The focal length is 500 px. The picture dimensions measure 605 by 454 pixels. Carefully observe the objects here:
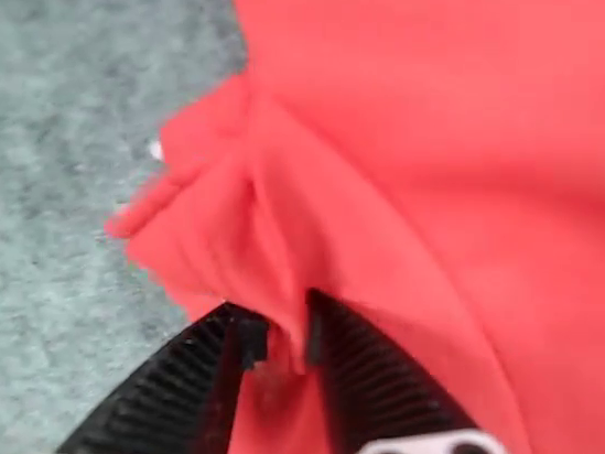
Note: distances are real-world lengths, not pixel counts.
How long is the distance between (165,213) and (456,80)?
6.9 centimetres

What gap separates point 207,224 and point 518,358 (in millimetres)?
82

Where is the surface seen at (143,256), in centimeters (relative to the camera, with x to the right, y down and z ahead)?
(-3.7, 0.7, 11.7)

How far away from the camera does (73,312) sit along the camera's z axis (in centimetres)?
13.2

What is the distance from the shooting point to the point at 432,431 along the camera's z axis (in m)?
0.08

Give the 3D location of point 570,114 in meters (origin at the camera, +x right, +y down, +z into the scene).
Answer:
(0.056, -0.024, 0.105)

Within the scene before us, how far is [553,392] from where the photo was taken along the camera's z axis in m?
0.12

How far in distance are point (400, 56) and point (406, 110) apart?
0.01 metres

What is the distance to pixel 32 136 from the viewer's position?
11.0cm

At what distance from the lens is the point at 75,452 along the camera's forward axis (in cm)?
7.8

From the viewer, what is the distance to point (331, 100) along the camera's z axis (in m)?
0.11

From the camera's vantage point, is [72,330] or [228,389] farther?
[72,330]

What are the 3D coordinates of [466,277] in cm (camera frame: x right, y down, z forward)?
(3.9, 1.2, 11.8)

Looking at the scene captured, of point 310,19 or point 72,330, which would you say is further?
point 72,330

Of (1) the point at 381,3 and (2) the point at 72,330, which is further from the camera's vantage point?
(2) the point at 72,330

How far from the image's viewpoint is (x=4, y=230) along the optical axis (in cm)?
12.3

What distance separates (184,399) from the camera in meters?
0.09

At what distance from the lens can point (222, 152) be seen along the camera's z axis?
0.11 meters

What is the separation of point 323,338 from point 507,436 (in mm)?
57
